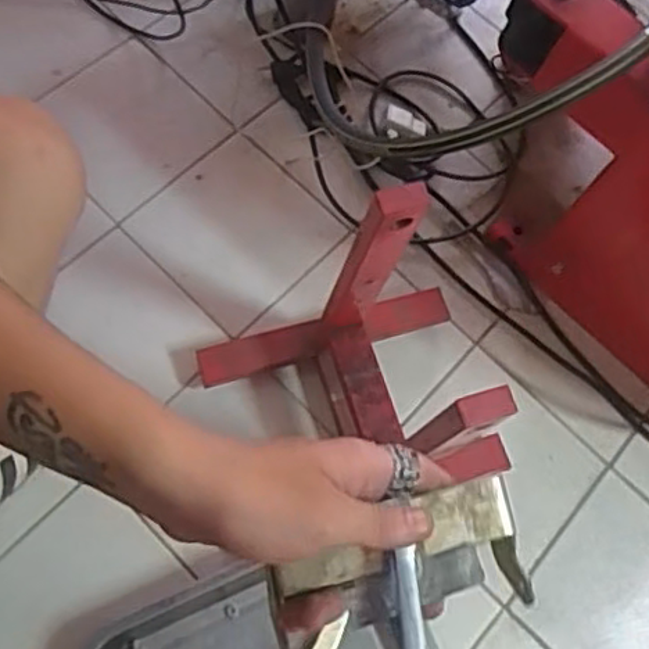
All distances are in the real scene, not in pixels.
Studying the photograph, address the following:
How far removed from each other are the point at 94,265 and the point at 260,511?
71.1 centimetres

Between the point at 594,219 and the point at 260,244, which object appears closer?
the point at 594,219

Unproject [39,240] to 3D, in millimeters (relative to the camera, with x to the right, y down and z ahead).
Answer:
(-163, -49, 473)

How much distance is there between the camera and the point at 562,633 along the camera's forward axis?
0.927 metres

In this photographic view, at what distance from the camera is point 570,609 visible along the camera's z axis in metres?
0.936

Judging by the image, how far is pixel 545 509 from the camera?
961 mm

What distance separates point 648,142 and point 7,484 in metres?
0.734

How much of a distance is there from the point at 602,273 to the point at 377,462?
2.201 ft

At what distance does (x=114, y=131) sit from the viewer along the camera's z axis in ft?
3.558

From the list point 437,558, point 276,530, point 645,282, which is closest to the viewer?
point 276,530

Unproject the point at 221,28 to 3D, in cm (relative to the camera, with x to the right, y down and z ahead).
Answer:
(-15.0, -42.9, 115.4)

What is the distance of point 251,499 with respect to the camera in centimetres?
36.2

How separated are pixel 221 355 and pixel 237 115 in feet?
1.217

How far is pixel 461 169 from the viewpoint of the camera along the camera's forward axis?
1.105 metres

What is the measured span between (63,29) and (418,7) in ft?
1.719

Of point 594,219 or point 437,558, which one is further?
point 594,219

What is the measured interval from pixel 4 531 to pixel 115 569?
0.117 meters

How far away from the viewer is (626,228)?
3.077 feet

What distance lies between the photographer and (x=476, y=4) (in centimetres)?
118.5

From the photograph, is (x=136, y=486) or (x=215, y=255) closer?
(x=136, y=486)

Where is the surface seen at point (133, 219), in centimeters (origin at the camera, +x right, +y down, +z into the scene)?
(-23.9, -13.4, 103.3)

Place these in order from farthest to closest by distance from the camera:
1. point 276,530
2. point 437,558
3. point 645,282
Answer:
1. point 645,282
2. point 437,558
3. point 276,530

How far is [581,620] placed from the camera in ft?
3.064
